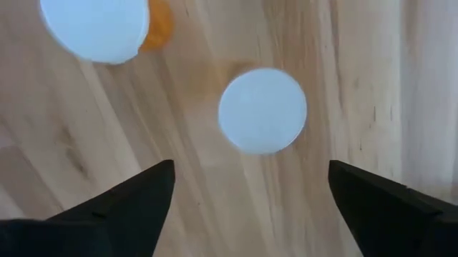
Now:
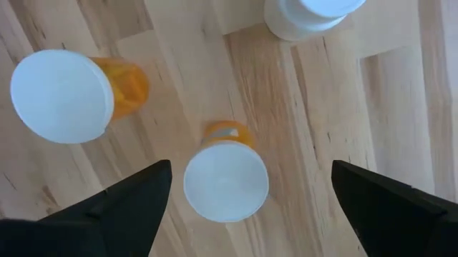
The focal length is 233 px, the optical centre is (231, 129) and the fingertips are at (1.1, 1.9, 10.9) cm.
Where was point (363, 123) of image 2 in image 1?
[393, 72]
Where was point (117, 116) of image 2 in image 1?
[144, 47]
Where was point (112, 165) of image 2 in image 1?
[133, 106]
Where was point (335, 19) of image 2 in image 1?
out of view
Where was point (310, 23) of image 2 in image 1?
out of view
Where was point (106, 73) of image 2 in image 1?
out of view
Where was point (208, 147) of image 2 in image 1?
[244, 73]
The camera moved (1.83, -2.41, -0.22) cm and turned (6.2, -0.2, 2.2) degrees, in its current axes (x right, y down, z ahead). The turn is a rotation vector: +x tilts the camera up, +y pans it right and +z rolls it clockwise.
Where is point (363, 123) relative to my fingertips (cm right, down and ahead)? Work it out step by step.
Same point in image 1: (393, 72)
Lens distortion: small
Corrected for the turn = (393, 72) rotated by (-6.2, 0.2, -2.2) degrees = (389, 92)
Disparity in y = 92 - 123 = -31 px
Pixels from centre = 92 - 129 = -37 px
Depth = (focal length * move down - pixels from centre * move ahead) / disparity = (233 * (-2.41) - (-37) * (-0.22)) / (-31) = (-561.53 - 8.14) / (-31) = -569.67 / (-31) = 18.4 cm
Right of the camera = (x - centre x) * depth / focal length = (363 - 231) * 18.4 / 233 = 10.4 cm
Down from the camera = (y - centre y) * depth / focal length = (123 - 129) * 18.4 / 233 = -0.5 cm
Offset = (right, down, depth) - fingertips = (10.4, -0.5, 18.4) - (1.1, 1.9, 10.9) = (9.3, -2.4, 7.5) cm
Would closing now pinch that exact spot? no
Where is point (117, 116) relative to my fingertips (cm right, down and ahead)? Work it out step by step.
Same point in image 1: (144, 47)
Lens distortion: small
Corrected for the turn = (144, 47) rotated by (-6.2, 0.2, -2.2) degrees = (145, 78)
Disparity in y = 78 - 116 = -38 px
Pixels from centre = 78 - 129 = -51 px
Depth = (focal length * move down - pixels from centre * move ahead) / disparity = (233 * (-2.41) - (-51) * (-0.22)) / (-38) = (-561.53 - 11.22) / (-38) = -572.75 / (-38) = 15.1 cm
Right of the camera = (x - centre x) * depth / focal length = (117 - 231) * 15.1 / 233 = -7.4 cm
Down from the camera = (y - centre y) * depth / focal length = (116 - 129) * 15.1 / 233 = -0.8 cm
Offset = (right, down, depth) - fingertips = (-7.4, -0.8, 15.1) - (1.1, 1.9, 10.9) = (-8.5, -2.7, 4.2) cm
Would closing now pinch that exact spot? no
